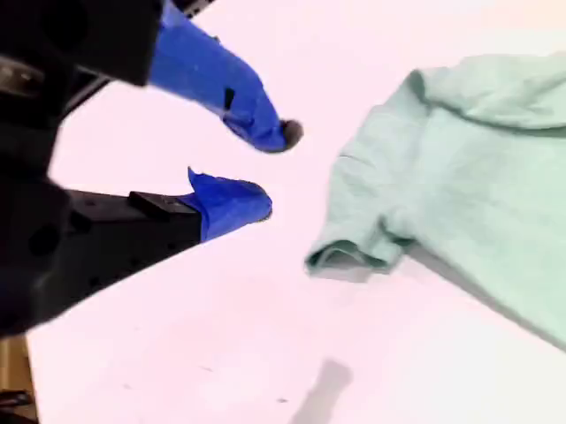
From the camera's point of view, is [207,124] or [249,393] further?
[207,124]

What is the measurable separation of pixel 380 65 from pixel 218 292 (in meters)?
0.228

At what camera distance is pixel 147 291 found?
27.1cm

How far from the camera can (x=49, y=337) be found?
0.958 feet

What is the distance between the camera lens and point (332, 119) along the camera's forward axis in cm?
29.6

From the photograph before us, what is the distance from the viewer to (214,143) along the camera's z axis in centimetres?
36.9

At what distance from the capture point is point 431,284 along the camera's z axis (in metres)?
0.173

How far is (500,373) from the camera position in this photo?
0.140 m

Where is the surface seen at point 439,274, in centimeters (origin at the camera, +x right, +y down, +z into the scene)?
(6.2, 3.5, 17.5)

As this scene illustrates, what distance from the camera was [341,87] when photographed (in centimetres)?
31.8

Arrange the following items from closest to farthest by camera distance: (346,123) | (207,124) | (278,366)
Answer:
(278,366) < (346,123) < (207,124)

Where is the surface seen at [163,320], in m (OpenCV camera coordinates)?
(-0.088, 0.081, 0.244)

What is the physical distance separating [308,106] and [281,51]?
0.138 metres

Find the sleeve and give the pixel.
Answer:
(354, 252)

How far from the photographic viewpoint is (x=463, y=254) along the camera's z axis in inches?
6.59

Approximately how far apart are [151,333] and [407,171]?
0.622ft

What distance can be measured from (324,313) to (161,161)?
285 mm

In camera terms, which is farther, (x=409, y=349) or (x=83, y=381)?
(x=83, y=381)
